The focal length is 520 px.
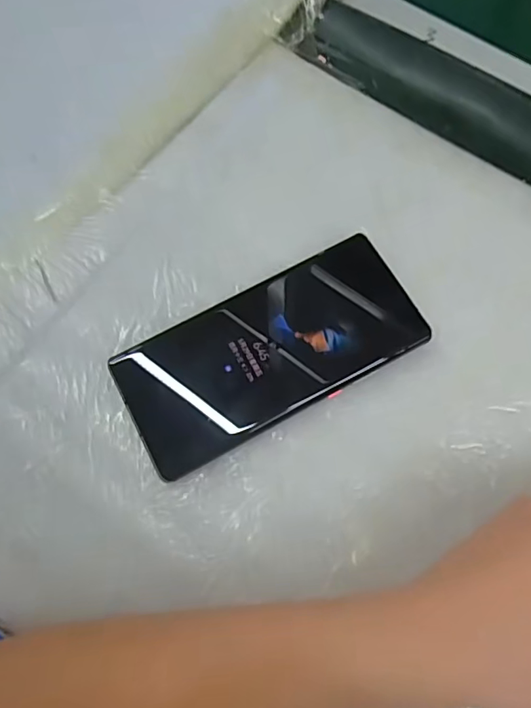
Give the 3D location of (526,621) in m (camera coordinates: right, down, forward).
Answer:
(0.083, 0.085, 0.166)

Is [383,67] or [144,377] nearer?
[144,377]

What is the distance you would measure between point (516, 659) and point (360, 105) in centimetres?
30.8

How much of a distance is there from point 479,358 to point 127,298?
0.641 feet

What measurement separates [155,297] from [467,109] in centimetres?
23.0

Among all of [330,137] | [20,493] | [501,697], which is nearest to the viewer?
[501,697]

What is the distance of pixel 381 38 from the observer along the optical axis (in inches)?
13.69

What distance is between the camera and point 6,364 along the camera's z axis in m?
0.28

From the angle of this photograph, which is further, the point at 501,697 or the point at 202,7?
the point at 202,7

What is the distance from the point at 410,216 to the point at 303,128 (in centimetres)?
9.0

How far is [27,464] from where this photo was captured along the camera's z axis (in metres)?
0.26

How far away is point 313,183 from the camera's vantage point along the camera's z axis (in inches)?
12.52

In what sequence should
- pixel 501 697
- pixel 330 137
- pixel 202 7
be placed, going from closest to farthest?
pixel 501 697, pixel 330 137, pixel 202 7

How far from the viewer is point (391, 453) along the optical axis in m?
0.27

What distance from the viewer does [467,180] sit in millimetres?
312

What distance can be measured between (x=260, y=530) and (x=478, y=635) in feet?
0.37

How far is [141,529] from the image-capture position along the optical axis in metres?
0.25

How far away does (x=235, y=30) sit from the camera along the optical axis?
36.1 cm

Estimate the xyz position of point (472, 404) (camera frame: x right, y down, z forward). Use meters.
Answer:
(0.108, 0.026, 0.272)

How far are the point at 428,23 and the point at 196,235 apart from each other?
23.4 cm

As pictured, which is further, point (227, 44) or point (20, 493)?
point (227, 44)

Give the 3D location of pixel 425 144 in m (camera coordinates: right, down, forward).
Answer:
(0.099, -0.129, 0.323)

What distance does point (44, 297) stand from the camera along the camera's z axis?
295 mm
